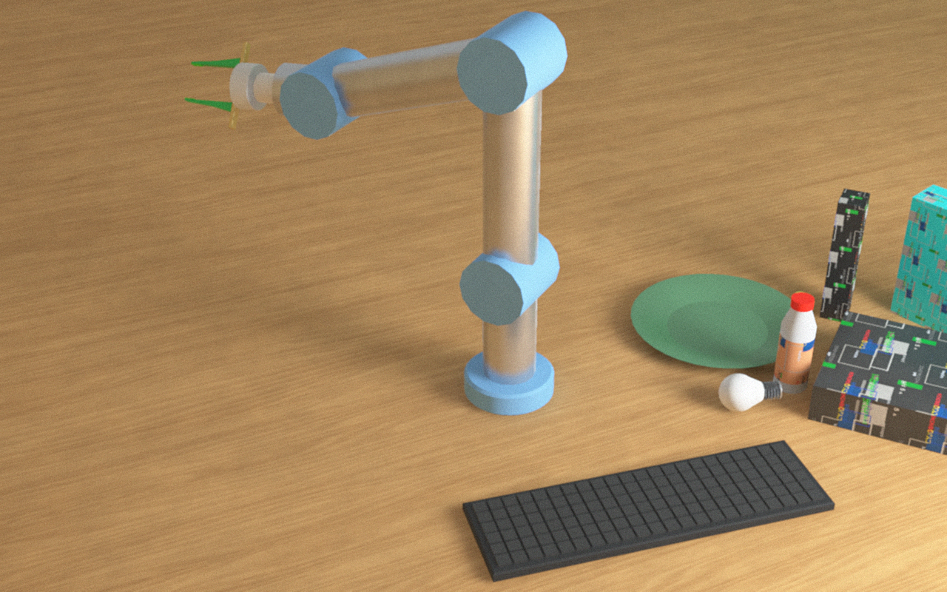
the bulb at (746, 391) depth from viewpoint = 1.70 m
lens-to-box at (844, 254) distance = 1.86 m
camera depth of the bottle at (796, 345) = 1.73 m
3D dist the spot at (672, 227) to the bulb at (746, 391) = 0.53 m
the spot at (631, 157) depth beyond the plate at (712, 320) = 0.49 m
